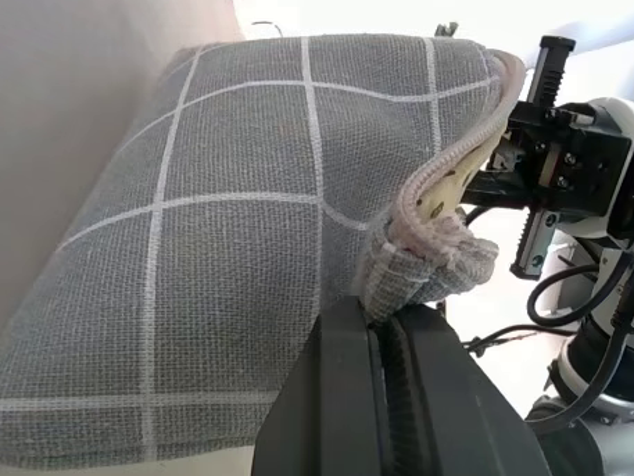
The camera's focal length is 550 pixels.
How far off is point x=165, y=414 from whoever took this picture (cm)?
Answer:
9.9cm
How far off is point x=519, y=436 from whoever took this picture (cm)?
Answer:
6.3cm
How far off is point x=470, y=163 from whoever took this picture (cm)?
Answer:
10.3cm
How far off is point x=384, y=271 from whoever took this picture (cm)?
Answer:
7.9cm
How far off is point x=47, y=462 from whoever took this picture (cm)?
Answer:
9.2cm
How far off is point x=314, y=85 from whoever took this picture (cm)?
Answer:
15.1cm
